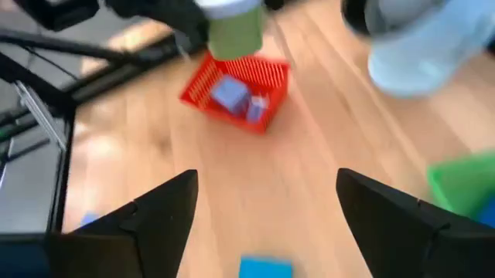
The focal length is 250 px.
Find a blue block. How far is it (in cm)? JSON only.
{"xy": [258, 267], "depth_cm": 29.4}
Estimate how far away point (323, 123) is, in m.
0.364
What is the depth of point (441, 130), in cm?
30.9
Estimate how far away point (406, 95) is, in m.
0.340
